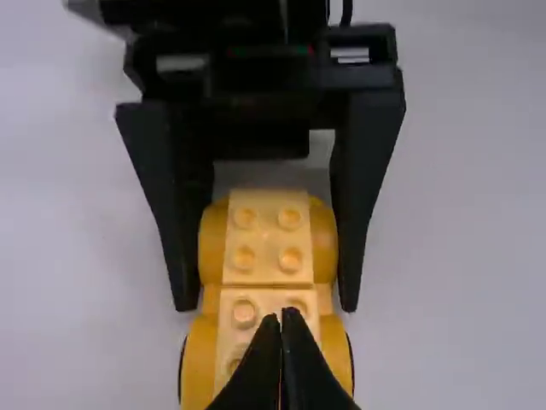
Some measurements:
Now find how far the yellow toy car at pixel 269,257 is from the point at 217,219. Just about 2.5 cm.
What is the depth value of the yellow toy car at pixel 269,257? The yellow toy car at pixel 269,257 sits about 11.7 cm away.
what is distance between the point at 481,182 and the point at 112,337 Best guess: 20.5 cm.
